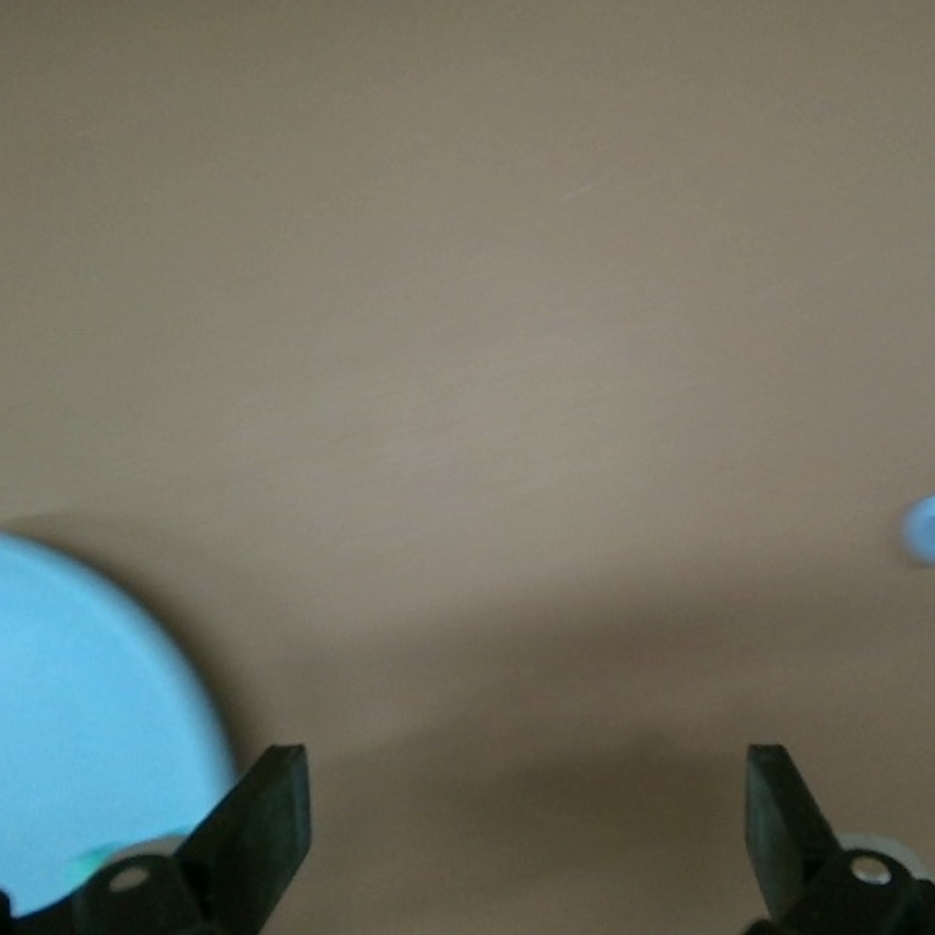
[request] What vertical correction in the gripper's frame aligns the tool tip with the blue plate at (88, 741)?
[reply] It's 1.3 in down.
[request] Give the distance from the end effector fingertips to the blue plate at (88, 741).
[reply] It measures 7.0 in.
